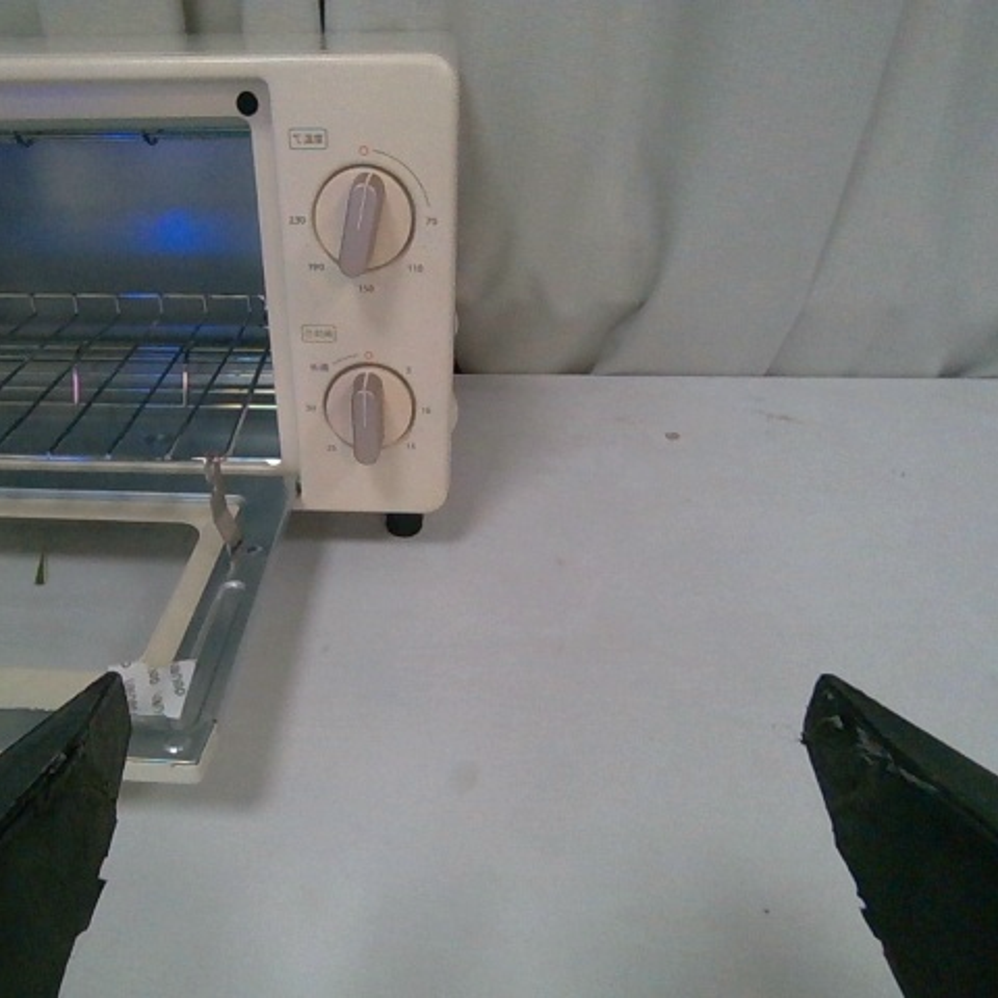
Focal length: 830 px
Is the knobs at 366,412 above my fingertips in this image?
yes
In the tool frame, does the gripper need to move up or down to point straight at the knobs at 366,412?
down
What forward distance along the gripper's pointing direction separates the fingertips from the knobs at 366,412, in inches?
8.5 in
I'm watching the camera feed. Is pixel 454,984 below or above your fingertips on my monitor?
below
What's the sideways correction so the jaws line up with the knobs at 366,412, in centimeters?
left: 1.5 cm
